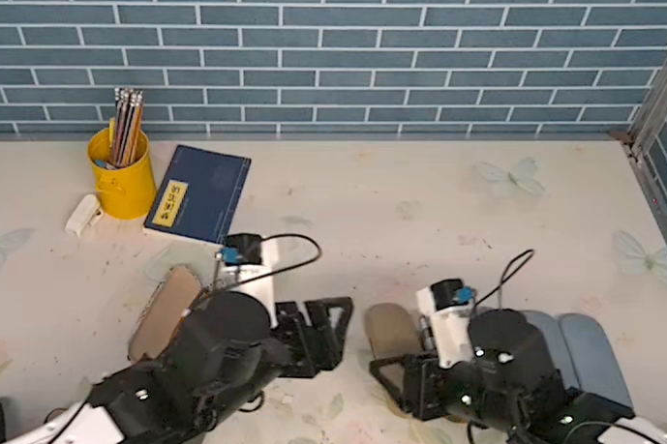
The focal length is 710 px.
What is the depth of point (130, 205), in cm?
110.8
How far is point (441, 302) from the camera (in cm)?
77.0
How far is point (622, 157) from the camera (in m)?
1.228
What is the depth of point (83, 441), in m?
0.533
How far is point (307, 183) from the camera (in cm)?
117.1
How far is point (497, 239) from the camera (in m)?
1.112
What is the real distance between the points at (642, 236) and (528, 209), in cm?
17.5
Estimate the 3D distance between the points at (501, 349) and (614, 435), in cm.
11.2
